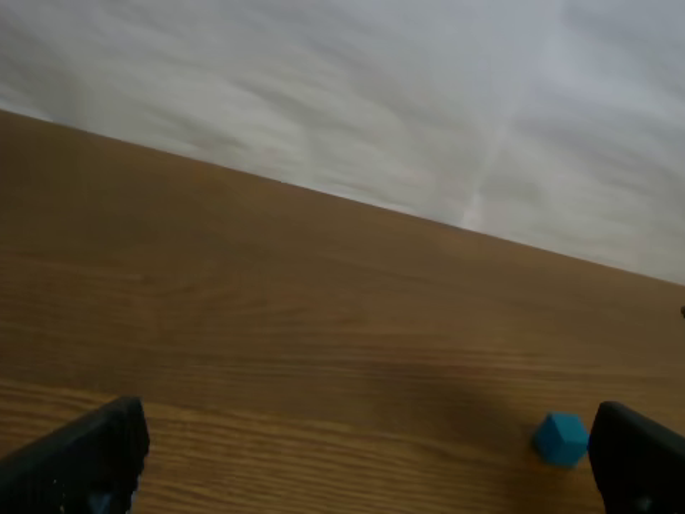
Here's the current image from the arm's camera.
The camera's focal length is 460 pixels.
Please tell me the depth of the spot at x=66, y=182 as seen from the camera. about 18.5 in
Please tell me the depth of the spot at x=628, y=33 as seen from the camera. about 21.2 in
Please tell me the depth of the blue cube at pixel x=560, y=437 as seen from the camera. about 13.0 in
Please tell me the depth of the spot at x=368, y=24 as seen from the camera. about 20.8 in
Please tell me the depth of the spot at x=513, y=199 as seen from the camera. about 25.7 in
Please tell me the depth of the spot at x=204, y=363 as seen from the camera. about 12.8 in
